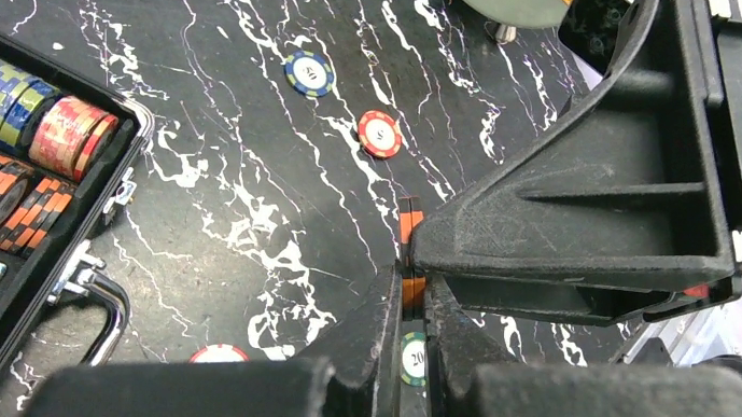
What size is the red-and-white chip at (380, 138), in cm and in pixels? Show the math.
Actual span ~ 4.1 cm
Edge pixels: (368, 112), (390, 157)
Span in the image = sqrt((390 - 368)**2 + (157 - 112)**2) = 50 px
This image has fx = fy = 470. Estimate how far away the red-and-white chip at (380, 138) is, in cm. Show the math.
Depth = focal length * actual span / span in the image = 470 * 4.1 / 50 = 38.5 cm
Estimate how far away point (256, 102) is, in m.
0.338
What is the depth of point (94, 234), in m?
0.258
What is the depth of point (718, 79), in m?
0.136
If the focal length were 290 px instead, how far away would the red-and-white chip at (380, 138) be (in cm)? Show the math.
Depth = focal length * actual span / span in the image = 290 * 4.1 / 50 = 23.8 cm
